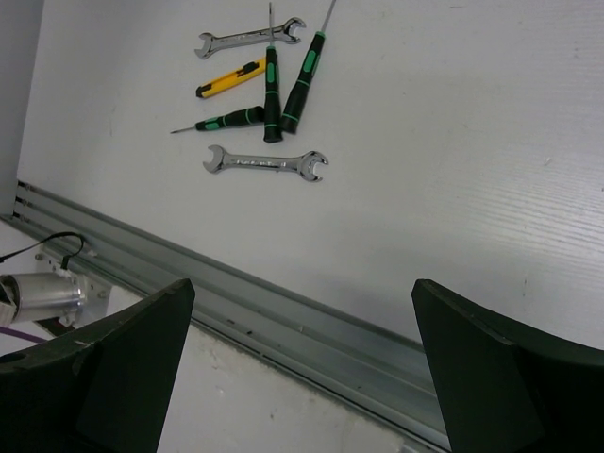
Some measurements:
1. Range to the surface at 244,424? (in mm)
379 mm
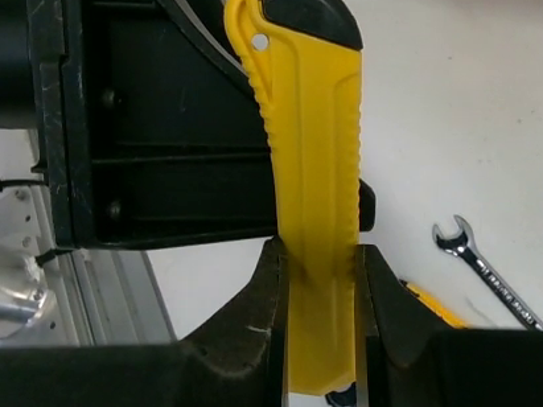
2. Range to the surface at 320,286? (in mm)
147 mm
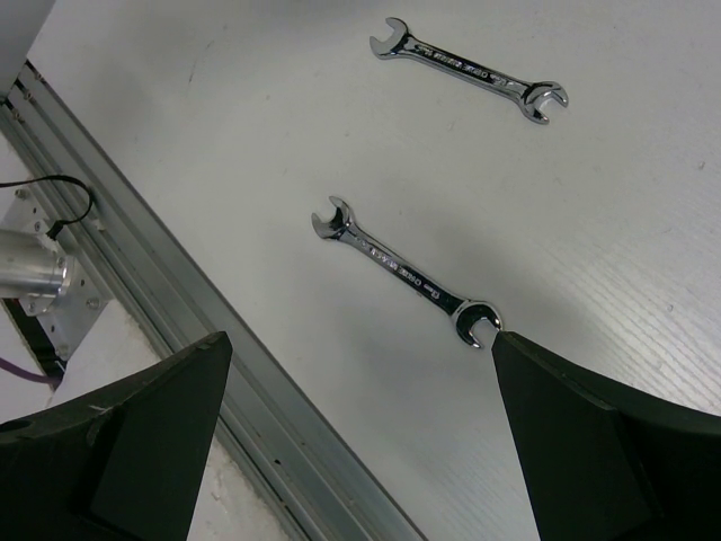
3. Range to the surface at 296,176? (in mm)
344 mm
